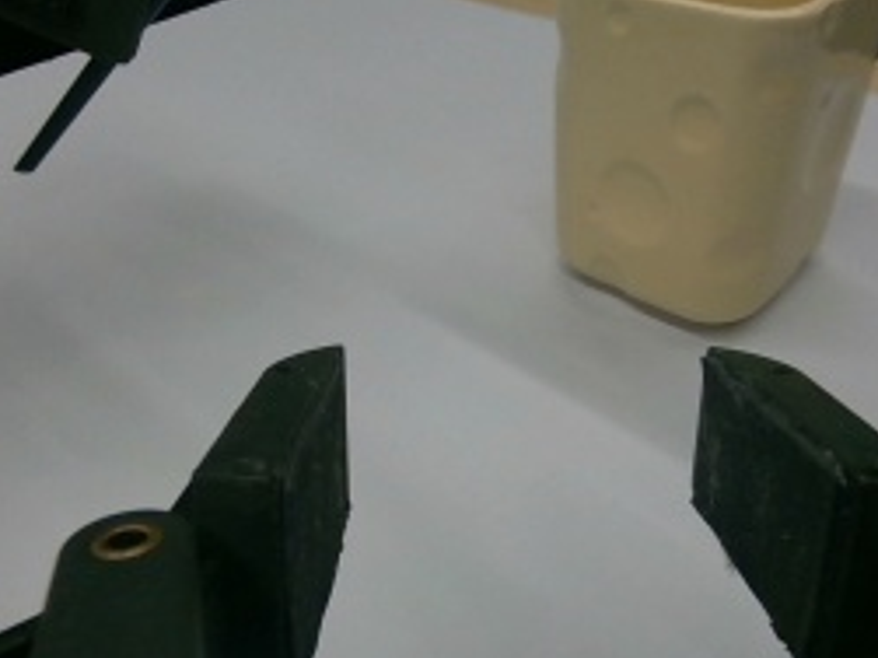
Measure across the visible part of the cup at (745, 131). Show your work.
Physical size ≈ 9.5 cm
Edges: (557, 131), (855, 131)
Size in the image = 855 - 557 = 298 px
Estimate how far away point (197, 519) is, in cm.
7.2
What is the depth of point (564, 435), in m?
0.236
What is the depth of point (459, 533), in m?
0.213
